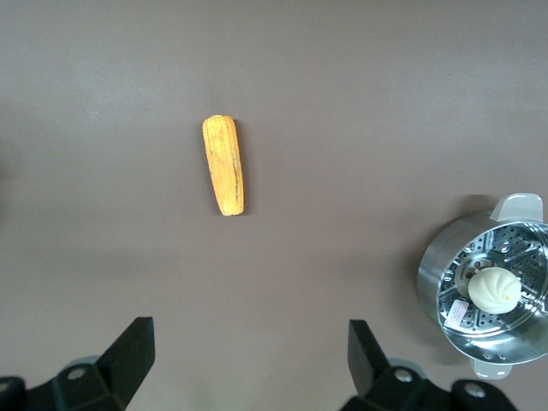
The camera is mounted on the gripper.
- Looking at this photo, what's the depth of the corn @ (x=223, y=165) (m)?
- Around 0.498 m.
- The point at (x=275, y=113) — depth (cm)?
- It's roughly 52.4 cm from the lens.
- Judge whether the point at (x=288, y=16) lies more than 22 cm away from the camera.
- yes
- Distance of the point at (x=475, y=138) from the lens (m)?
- I'd estimate 0.531 m.
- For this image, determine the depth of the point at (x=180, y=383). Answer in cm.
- Around 62.9 cm.
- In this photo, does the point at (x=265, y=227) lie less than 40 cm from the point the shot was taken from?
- no
